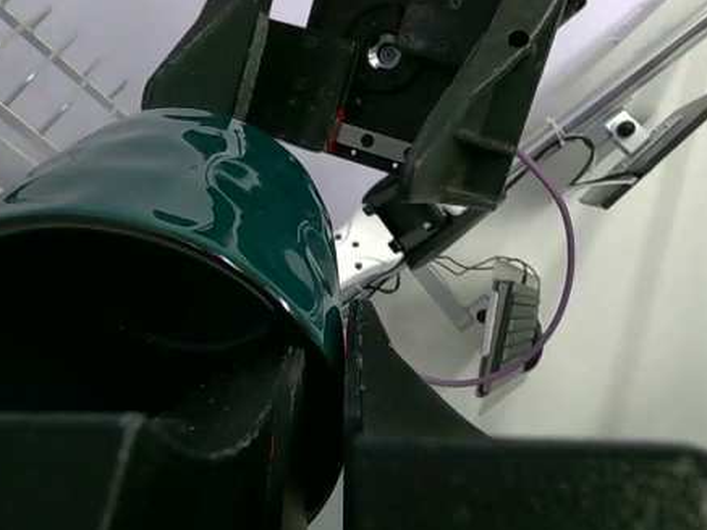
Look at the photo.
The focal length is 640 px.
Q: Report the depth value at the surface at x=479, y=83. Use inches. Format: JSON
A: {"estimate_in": 8.2}
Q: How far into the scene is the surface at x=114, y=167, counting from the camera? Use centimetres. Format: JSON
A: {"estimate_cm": 11.6}
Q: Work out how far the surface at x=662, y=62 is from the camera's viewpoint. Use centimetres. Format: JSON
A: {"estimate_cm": 81.7}
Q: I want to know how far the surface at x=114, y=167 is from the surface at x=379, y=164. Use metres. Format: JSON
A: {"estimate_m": 0.175}
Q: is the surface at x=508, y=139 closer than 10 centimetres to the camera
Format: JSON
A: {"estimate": false}
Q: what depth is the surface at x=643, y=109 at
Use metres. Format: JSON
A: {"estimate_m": 1.002}
